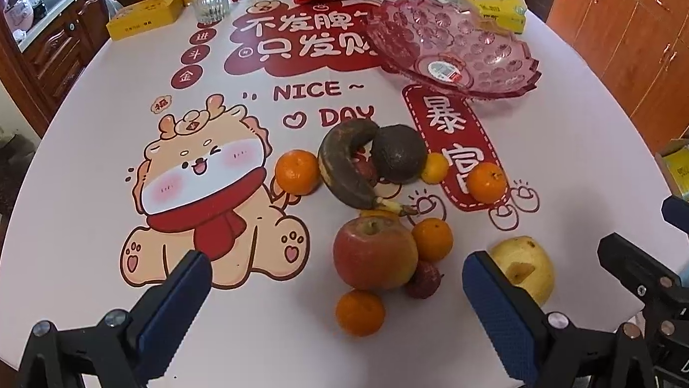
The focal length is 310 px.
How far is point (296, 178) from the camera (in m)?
0.29
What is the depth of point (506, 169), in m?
0.34
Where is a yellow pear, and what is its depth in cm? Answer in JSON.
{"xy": [526, 267], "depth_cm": 21.1}
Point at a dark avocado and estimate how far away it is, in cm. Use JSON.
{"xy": [398, 153], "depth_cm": 28.5}
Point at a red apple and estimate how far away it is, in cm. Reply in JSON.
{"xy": [374, 253], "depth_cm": 21.3}
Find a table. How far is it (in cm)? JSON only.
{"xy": [85, 149], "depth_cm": 35.4}
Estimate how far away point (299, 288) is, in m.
0.26
